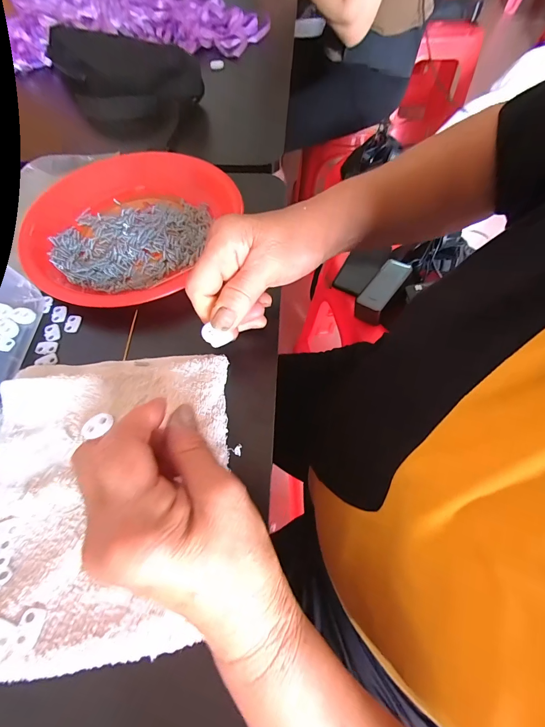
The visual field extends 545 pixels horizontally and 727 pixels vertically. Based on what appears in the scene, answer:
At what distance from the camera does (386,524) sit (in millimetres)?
211

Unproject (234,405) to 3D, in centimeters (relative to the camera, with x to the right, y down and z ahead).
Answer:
(-3.5, 4.0, 29.8)

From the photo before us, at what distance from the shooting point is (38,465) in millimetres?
233

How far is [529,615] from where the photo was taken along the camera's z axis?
132mm

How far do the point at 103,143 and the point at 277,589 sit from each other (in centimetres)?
59.2

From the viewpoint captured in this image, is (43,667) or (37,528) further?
(37,528)

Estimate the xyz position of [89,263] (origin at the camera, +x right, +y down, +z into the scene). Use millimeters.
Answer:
(-190, -104, 330)

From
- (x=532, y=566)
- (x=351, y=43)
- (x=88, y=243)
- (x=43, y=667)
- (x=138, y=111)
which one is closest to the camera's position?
(x=532, y=566)

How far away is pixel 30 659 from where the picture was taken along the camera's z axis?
0.179 metres

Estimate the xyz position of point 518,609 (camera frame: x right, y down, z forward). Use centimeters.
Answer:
(10.5, 10.5, 13.5)

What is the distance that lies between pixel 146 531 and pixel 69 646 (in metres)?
0.130

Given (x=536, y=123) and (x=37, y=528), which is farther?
(x=536, y=123)

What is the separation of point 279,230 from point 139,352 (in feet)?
0.635

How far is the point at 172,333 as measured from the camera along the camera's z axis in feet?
1.096

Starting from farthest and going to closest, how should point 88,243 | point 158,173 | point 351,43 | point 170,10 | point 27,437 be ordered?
point 351,43 > point 170,10 > point 158,173 > point 88,243 > point 27,437

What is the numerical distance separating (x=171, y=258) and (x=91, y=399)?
6.51 inches

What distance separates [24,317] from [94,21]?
21.07 inches

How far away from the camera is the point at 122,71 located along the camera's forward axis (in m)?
0.441

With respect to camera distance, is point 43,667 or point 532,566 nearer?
point 532,566

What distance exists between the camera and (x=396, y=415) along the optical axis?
0.372 meters

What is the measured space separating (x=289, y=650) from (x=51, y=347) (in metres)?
0.297

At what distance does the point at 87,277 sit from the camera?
0.319 m

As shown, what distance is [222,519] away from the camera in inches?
5.70
